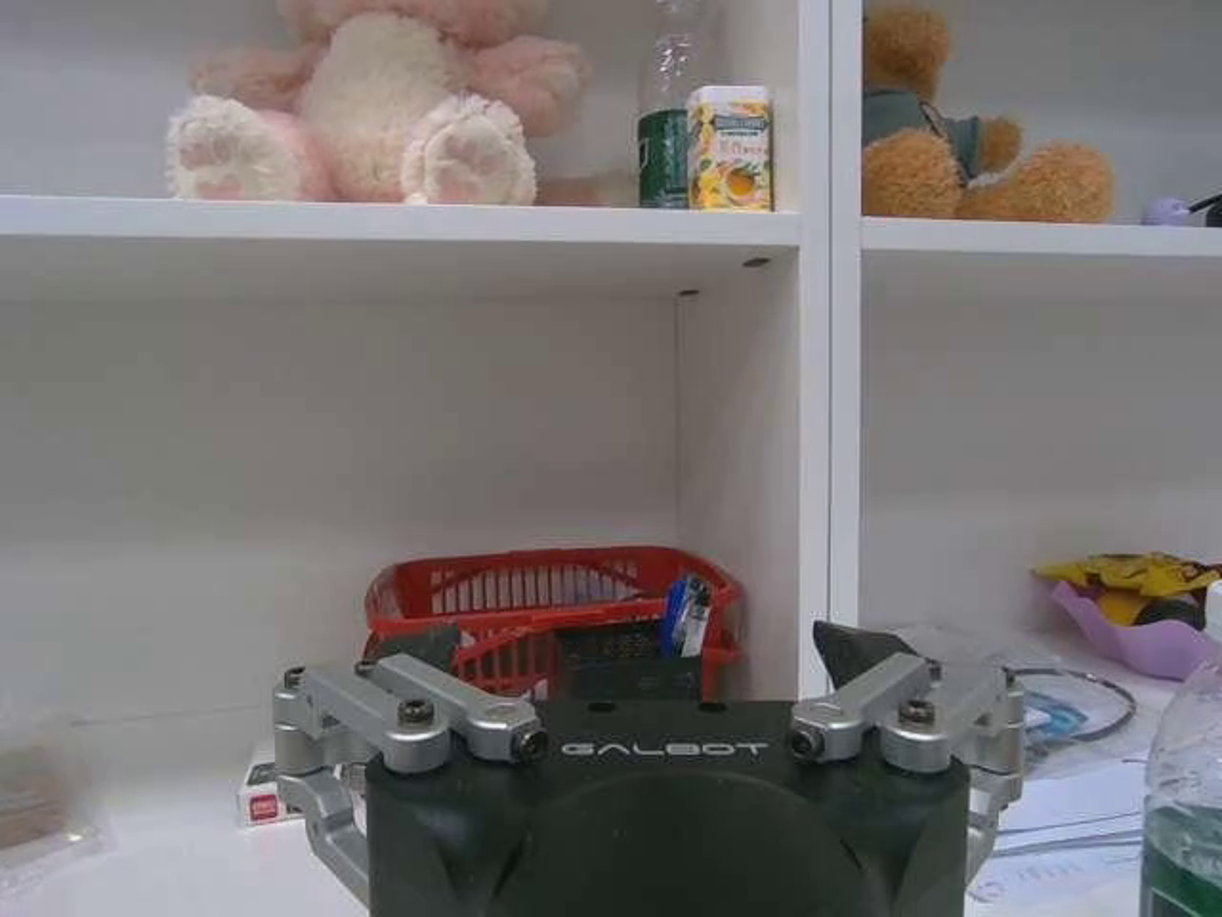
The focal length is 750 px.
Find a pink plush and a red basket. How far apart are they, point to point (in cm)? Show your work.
Pink plush: pixel (405, 100), depth ≈ 45.3 cm
Red basket: pixel (520, 631), depth ≈ 45.1 cm
Difference across the image ≈ 33.0 cm
Depth difference = 45.3 - 45.1 = 0.2 cm
Straight-line distance = sqrt(difference across the image^2 + depth difference^2) = sqrt(33.0^2 + 0.2^2) = 33.0 cm
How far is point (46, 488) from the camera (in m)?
0.56
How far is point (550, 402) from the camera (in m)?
0.63
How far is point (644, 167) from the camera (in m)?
0.50
